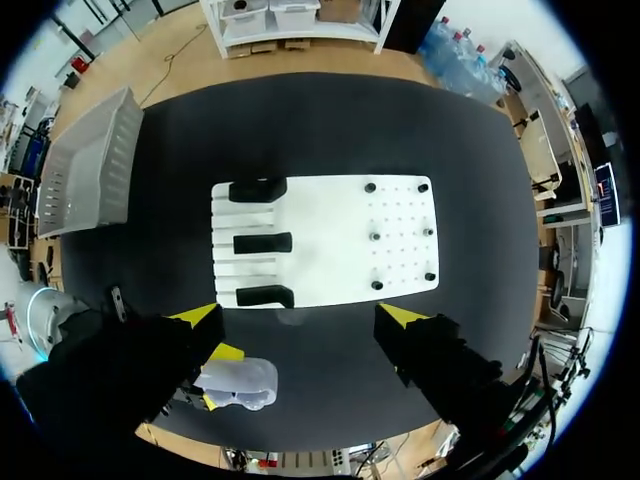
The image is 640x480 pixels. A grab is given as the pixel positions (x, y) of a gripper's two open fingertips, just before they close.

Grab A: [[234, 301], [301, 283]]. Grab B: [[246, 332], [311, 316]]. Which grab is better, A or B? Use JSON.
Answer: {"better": "A", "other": "misses"}

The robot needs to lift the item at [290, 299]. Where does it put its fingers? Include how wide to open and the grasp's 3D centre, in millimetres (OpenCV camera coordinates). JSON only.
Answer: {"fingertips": [[265, 275], [267, 310]], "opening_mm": 42, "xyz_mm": [-47, 69, 234]}

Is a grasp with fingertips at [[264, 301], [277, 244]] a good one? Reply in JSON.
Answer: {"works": false, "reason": "finger_hits_object"}

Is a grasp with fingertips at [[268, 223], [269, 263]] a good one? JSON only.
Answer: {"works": true}

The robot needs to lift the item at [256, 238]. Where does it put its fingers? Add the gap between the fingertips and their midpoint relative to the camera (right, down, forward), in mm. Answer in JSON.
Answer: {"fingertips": [[264, 225], [266, 262]], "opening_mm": 42, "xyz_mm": [-48, 12, 237]}

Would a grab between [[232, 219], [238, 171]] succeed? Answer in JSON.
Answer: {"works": true}

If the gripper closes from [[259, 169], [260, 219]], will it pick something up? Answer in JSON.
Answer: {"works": true}

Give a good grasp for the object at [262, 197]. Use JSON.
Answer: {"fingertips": [[258, 213], [260, 174]]}

